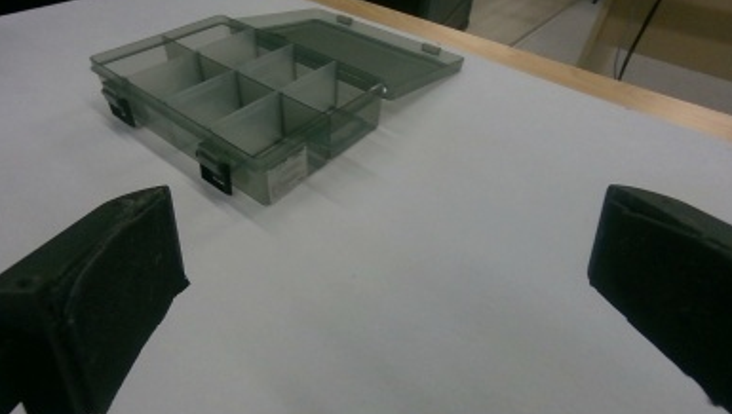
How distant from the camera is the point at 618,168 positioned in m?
0.316

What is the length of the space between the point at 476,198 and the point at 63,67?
402 mm

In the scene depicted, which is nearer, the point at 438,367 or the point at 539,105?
the point at 438,367

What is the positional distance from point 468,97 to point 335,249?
21.7 centimetres

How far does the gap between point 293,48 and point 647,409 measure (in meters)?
0.338

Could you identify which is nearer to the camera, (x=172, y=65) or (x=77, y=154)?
(x=77, y=154)

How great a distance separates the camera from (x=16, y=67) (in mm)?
383

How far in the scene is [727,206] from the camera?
0.290 m

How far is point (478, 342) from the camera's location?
20.8 cm

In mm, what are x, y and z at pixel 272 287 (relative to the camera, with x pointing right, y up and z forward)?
(-51, -44, 225)

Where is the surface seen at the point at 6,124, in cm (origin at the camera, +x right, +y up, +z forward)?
(-28.5, 6.6, 31.7)

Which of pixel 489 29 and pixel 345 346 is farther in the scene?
pixel 489 29

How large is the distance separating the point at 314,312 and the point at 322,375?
33 millimetres

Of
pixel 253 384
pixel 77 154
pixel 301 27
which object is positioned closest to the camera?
pixel 253 384

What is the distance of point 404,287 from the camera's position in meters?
0.228

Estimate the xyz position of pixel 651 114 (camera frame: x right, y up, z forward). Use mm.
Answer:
(268, 87, 393)

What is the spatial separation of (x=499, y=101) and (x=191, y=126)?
0.868 ft

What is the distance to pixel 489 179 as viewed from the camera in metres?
0.300

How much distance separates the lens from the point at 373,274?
23.4 centimetres

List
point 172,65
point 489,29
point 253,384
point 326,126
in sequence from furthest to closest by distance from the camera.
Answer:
point 489,29 → point 172,65 → point 326,126 → point 253,384

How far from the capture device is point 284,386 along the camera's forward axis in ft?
0.618

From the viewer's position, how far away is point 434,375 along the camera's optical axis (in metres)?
0.196

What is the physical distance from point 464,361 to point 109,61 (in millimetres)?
339
